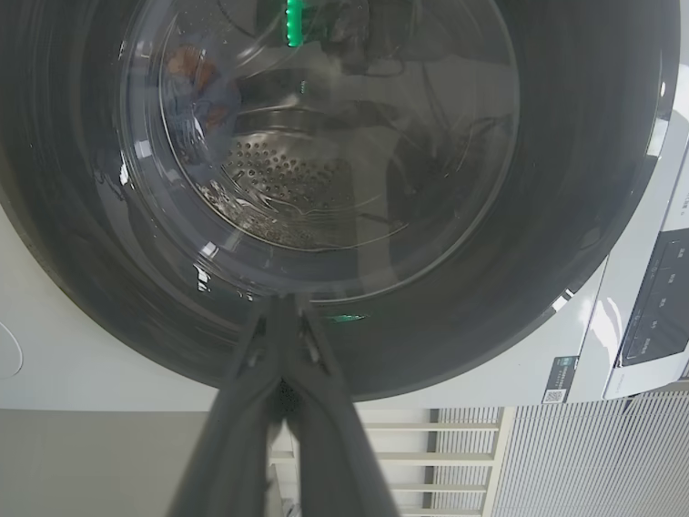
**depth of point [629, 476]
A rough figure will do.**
67 inches

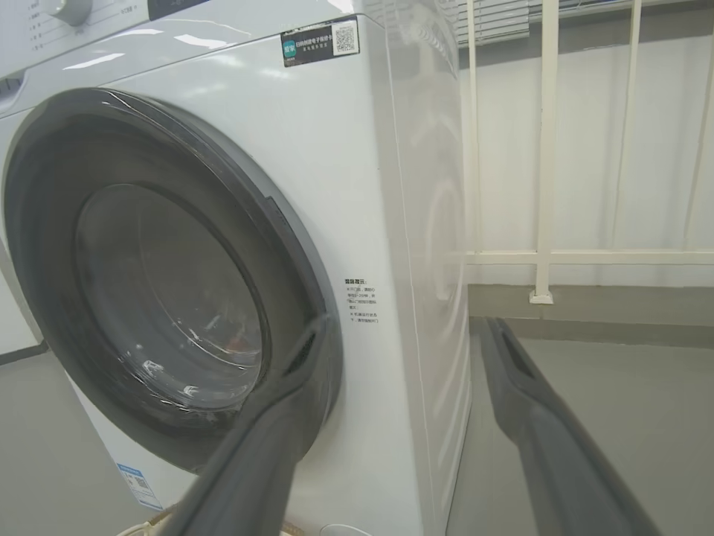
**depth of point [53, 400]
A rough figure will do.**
48 inches

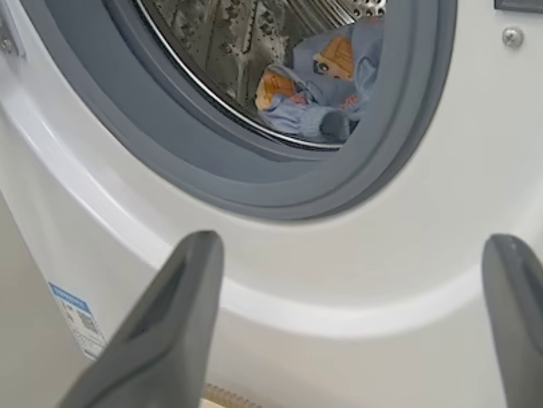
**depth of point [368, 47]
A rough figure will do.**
21 inches

